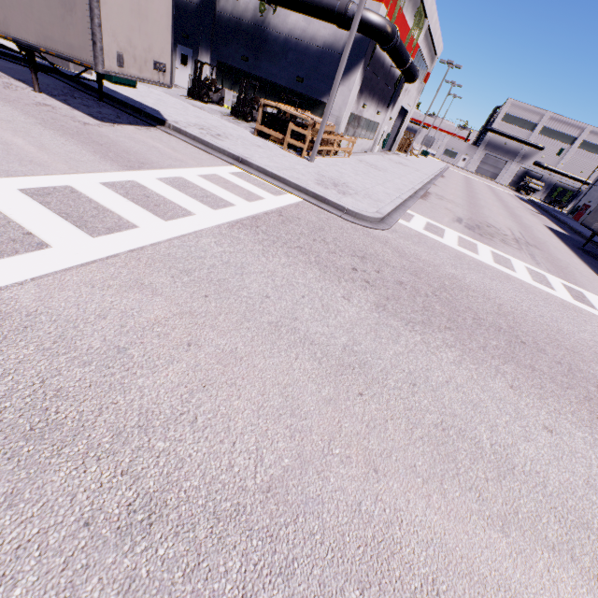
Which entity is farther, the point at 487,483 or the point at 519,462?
the point at 519,462

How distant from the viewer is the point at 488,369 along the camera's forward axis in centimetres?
516

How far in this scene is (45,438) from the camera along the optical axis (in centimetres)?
236

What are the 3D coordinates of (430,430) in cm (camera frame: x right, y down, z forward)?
(161, 161, 367)

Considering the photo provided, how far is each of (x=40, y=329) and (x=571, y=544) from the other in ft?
19.3

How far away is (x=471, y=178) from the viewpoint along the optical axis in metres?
50.1

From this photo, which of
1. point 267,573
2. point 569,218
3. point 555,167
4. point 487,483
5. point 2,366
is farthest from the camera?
point 555,167

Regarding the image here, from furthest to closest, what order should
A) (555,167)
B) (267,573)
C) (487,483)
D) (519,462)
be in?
(555,167)
(519,462)
(487,483)
(267,573)

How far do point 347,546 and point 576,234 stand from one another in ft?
128

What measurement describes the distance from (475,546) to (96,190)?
7804mm

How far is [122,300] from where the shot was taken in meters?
3.79

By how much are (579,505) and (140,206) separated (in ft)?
26.4

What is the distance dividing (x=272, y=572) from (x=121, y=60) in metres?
12.0

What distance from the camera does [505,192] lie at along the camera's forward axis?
4828cm

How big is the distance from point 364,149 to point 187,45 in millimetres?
15824

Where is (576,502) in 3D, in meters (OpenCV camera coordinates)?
(3.24, 2.37, 3.49)

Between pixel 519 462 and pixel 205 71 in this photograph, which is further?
pixel 205 71

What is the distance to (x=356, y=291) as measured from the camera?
591 centimetres

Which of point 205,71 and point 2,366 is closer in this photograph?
point 2,366

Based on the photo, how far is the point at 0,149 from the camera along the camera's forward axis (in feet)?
19.7

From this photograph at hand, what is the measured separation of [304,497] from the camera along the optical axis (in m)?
2.61

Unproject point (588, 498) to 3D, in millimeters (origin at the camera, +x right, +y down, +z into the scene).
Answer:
(3476, 2398, 3594)

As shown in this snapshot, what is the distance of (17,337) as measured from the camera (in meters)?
2.96
